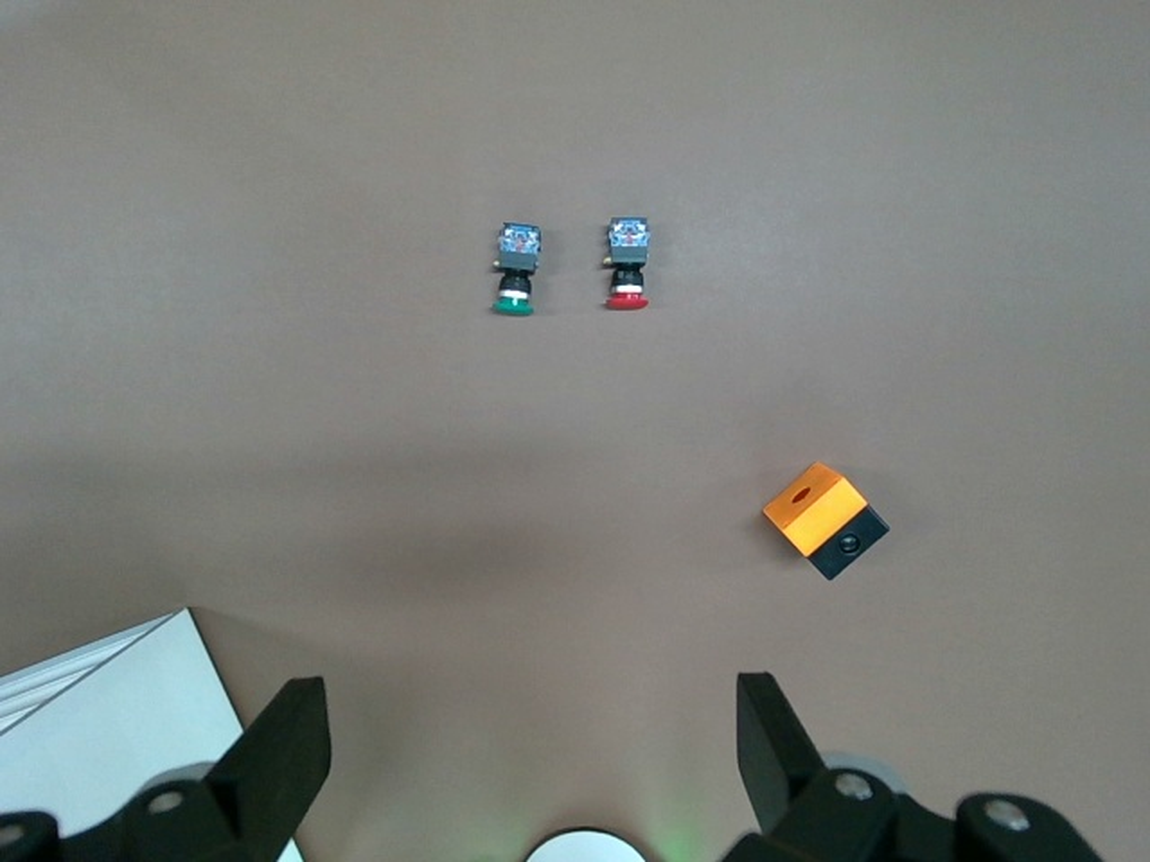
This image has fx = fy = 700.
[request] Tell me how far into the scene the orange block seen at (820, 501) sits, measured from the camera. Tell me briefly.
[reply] The distance from the camera to the orange block seen at (820, 501) is 23.8 in.
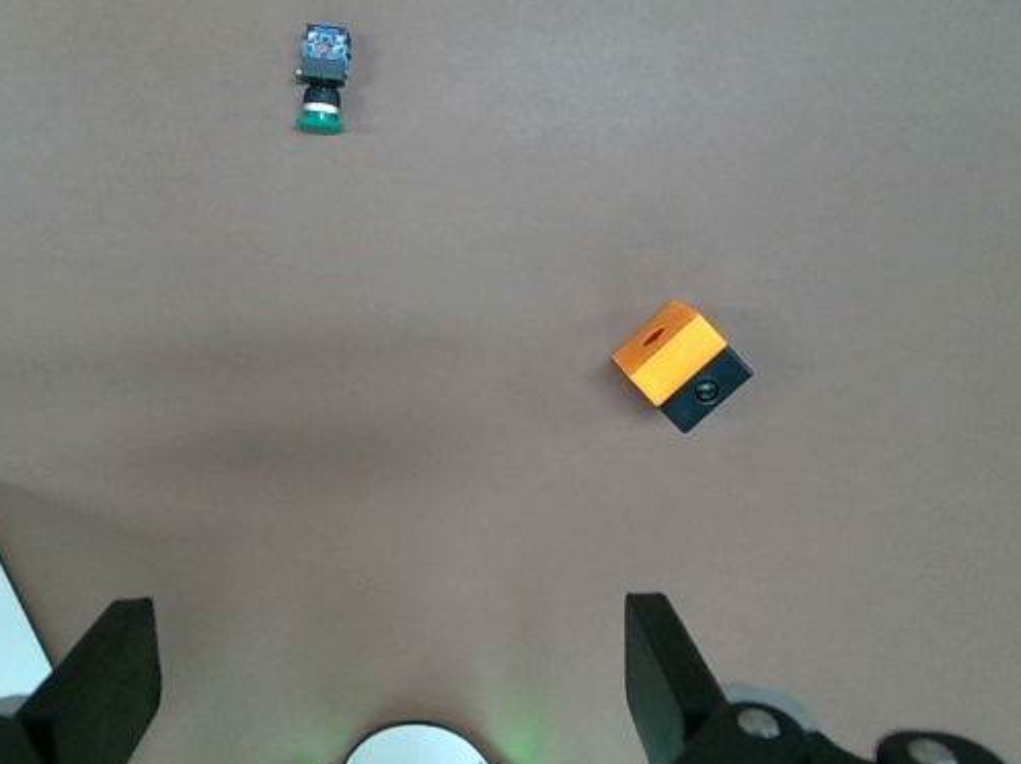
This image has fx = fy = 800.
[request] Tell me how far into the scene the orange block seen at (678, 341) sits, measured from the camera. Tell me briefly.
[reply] The distance from the camera to the orange block seen at (678, 341) is 23.6 in.
